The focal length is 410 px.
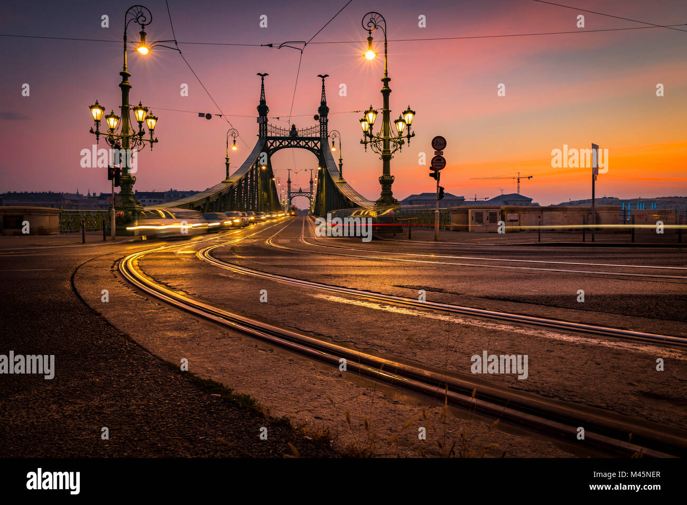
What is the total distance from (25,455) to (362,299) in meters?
4.51

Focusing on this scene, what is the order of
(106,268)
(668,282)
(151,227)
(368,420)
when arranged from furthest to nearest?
(151,227) > (106,268) > (668,282) > (368,420)

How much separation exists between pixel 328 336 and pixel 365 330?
436 millimetres

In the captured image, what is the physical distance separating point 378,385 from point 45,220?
26035 millimetres

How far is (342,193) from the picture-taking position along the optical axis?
47719mm

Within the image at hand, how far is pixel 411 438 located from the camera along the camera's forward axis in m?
2.18

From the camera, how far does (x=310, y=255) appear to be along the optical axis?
12.9 meters

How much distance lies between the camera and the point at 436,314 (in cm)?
511

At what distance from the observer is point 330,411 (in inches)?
98.8

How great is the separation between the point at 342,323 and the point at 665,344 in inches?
123

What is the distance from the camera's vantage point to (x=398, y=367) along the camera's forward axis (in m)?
3.24

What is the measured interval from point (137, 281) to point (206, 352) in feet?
15.9

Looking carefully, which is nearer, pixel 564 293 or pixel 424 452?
pixel 424 452

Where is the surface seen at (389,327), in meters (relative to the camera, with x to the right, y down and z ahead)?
(0.51, 0.82, 4.53)

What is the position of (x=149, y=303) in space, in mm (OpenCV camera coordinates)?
(-2785, 733, 5953)

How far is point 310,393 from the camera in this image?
281 centimetres

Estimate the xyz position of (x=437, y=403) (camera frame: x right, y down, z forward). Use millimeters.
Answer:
(614, 982, 2695)

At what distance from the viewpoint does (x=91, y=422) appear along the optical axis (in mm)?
2355

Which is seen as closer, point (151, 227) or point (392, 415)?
point (392, 415)

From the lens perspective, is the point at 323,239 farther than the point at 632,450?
Yes

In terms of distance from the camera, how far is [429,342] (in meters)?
3.96

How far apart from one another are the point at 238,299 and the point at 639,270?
8002 mm
